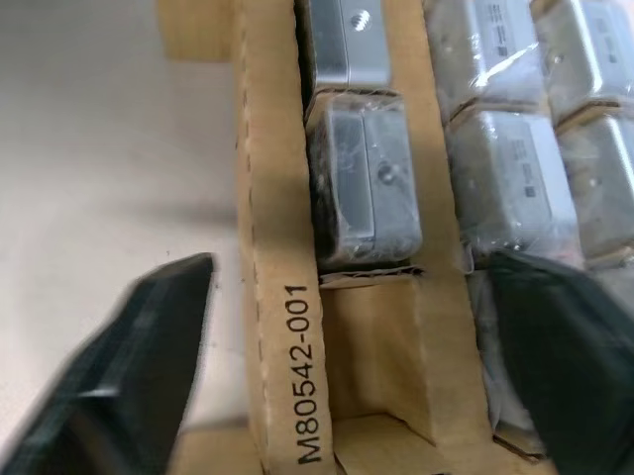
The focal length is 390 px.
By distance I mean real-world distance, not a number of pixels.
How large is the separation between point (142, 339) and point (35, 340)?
8.4cm

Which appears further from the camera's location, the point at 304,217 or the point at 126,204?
the point at 126,204

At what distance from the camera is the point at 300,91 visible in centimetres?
11.5

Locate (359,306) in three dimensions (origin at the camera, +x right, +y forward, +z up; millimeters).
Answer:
(16, 133, -24)

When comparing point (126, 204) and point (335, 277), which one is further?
point (126, 204)

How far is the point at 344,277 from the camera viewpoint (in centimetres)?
10.2

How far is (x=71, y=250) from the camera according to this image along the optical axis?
127mm

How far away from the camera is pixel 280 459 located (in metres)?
0.092

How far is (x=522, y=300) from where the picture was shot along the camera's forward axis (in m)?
0.077

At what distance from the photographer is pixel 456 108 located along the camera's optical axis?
11.7 centimetres

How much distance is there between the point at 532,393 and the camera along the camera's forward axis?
0.075m

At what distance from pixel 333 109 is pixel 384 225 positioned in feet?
0.113

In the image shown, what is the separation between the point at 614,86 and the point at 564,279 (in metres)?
0.091

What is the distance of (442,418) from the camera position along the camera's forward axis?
0.101m

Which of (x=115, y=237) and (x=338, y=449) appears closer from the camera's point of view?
(x=338, y=449)

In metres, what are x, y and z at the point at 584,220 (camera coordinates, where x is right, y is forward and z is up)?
(0.086, 0.123, 0.005)

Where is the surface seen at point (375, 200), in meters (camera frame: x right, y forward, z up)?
(0.016, 0.100, 0.009)

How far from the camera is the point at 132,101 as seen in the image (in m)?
0.141

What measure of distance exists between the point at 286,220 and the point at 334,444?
62 mm

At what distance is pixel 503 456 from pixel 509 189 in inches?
2.78

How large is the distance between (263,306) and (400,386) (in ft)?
0.165
